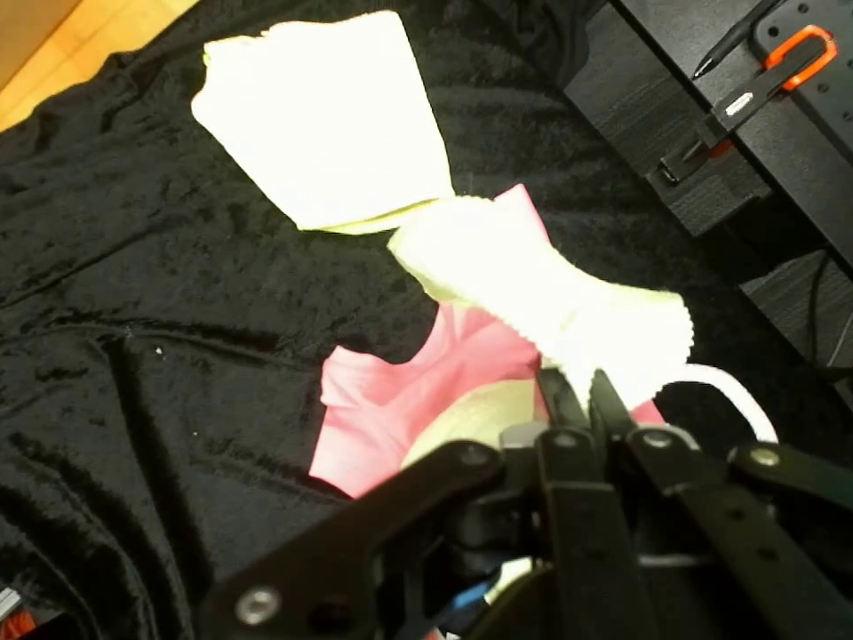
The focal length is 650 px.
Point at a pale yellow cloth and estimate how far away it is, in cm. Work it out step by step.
Position in the image: (308, 103)
Edges: (230, 154), (428, 101)
Apparent size = sqrt((428 - 230)**2 + (154 - 101)**2) = 205 px
Real size ~ 16.5 cm
Depth = focal length * real size / apparent size = 650 * 16.5 / 205 = 52.3 cm
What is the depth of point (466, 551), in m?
0.121
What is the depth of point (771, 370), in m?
0.507
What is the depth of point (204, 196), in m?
0.544
